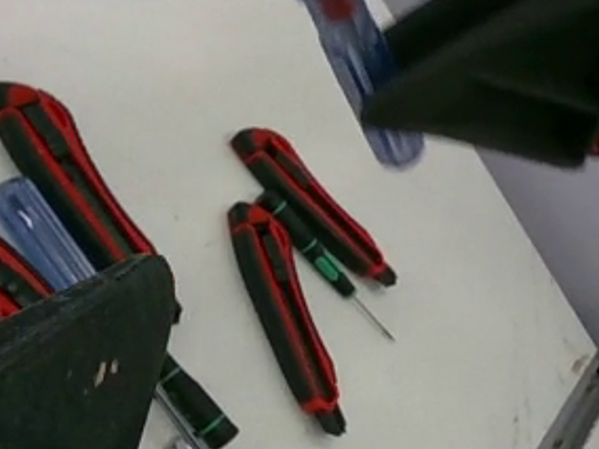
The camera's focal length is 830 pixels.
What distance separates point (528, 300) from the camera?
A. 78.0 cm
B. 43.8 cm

A

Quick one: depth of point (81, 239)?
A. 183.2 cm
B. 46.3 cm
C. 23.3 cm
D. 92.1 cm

B

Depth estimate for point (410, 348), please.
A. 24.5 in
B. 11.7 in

A

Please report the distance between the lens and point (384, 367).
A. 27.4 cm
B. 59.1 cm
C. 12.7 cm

B

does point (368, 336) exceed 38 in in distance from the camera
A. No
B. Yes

A

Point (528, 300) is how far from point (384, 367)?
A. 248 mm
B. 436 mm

A

